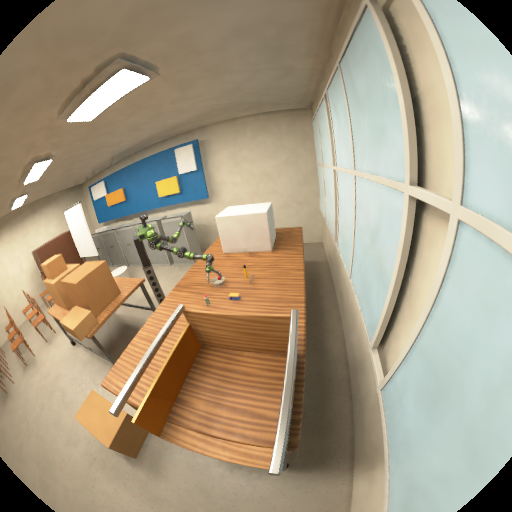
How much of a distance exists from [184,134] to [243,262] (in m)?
3.952

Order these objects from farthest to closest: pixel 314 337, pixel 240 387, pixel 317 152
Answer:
pixel 317 152
pixel 314 337
pixel 240 387

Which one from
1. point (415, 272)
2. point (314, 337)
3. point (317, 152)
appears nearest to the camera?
point (415, 272)

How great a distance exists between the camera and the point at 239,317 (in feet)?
3.566

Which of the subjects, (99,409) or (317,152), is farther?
(317,152)

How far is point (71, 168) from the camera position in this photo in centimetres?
293.8

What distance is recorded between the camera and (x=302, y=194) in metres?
4.350

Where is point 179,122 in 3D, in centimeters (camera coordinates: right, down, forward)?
(-156.8, -273.6, 315.8)

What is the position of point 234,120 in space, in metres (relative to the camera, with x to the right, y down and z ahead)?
(-0.499, -3.145, 3.782)

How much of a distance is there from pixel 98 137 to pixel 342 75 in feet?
12.037

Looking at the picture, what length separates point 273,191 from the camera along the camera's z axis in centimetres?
445.3

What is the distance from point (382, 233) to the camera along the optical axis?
35.71 inches

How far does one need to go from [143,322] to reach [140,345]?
1.925 m

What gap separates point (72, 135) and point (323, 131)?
368.0cm

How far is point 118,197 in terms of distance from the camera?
4.881m

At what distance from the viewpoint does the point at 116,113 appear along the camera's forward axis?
5.510 feet

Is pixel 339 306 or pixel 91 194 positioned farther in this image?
pixel 91 194

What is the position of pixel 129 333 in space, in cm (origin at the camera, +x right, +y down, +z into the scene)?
(-216.3, 132.5, 268.7)

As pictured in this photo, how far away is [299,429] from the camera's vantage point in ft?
2.331

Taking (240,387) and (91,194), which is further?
(91,194)

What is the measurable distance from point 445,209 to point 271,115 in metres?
4.422

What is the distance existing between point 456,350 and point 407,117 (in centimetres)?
78.3

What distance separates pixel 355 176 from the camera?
4.159 feet
